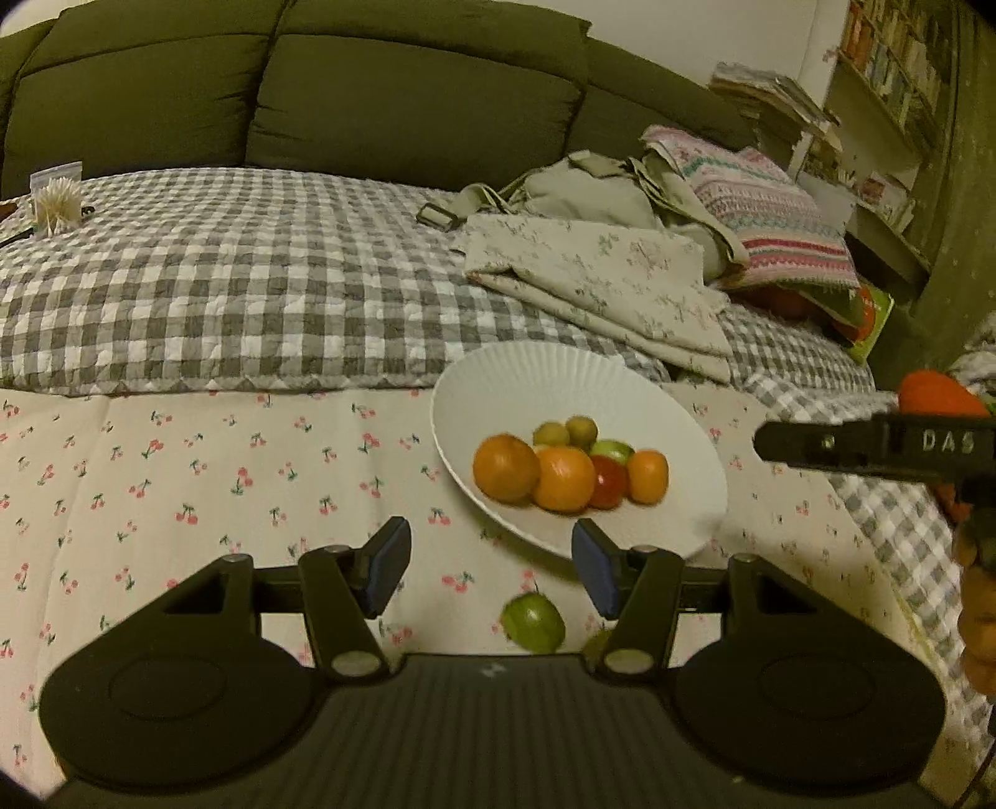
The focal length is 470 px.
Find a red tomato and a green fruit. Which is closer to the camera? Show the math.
Red tomato: at (614, 481), depth ≈ 28.9 cm
Green fruit: at (530, 619), depth ≈ 21.3 cm
Compare the depths: 21.3 < 28.9
Closer: green fruit
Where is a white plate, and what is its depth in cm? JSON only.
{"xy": [506, 386], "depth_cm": 35.2}
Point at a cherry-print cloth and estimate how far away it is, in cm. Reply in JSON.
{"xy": [122, 495], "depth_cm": 21.3}
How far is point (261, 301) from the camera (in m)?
0.31
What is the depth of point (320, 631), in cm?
6.8
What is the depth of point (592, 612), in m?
0.25
